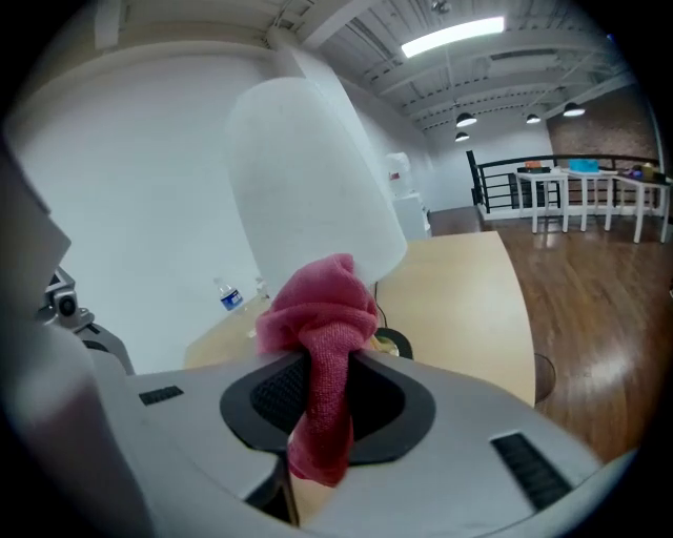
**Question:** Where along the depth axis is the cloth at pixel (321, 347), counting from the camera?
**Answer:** 8.4 centimeters.

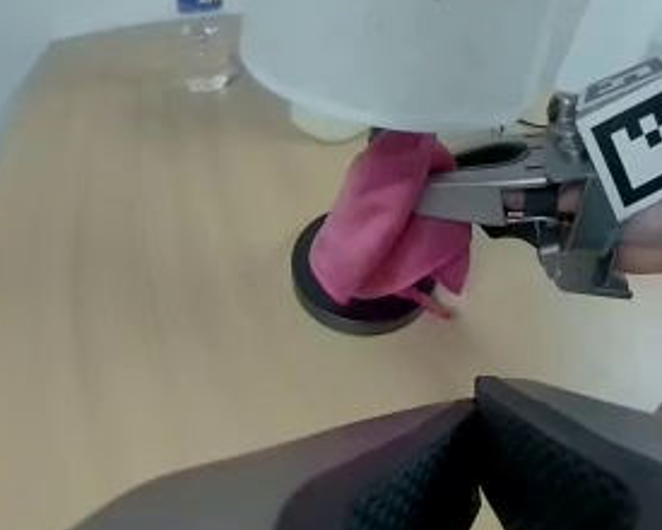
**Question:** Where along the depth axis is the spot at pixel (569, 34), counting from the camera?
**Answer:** 80.2 centimeters.

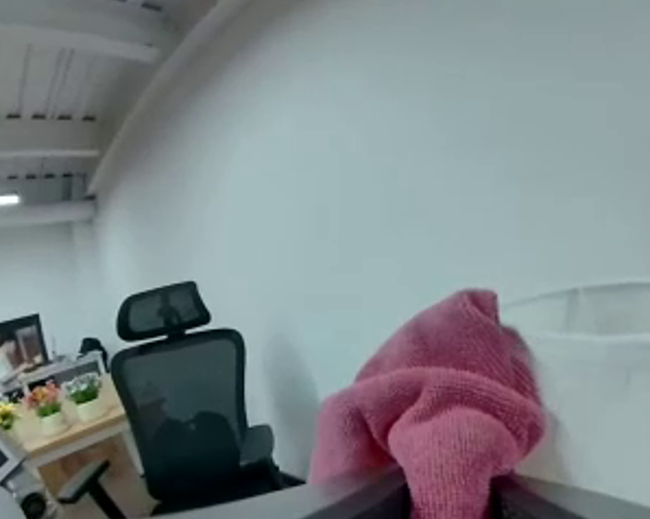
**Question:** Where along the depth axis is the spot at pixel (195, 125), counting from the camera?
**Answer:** 200.6 centimeters.

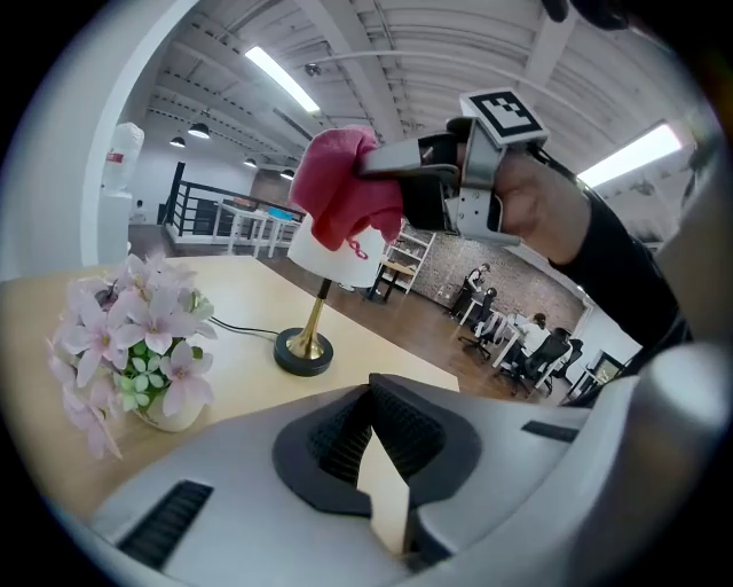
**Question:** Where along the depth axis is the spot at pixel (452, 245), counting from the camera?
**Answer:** 421.8 centimeters.

